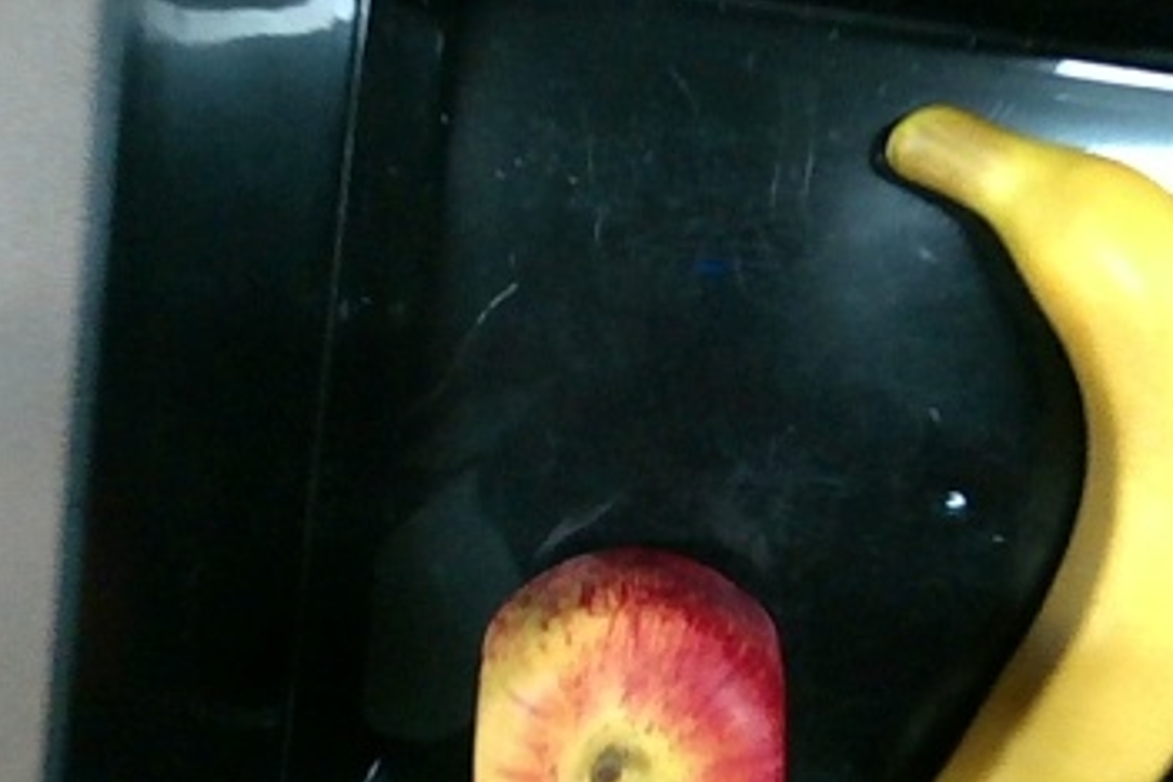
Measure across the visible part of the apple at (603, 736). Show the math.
True size: about 5.9 cm
Edges: (476, 736), (783, 736)
Size in pixels = 783 - 476 = 307 px
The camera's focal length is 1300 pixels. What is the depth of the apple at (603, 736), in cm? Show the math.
Distance from the camera = focal length * true size / size in pixels = 1300 * 5.9 / 307 = 25.0 cm
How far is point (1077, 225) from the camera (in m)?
0.267
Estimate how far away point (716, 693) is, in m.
0.246
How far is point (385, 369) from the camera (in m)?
0.304
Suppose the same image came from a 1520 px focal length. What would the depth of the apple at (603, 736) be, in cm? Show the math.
Distance from the camera = focal length * true size / size in pixels = 1520 * 5.9 / 307 = 29.2 cm
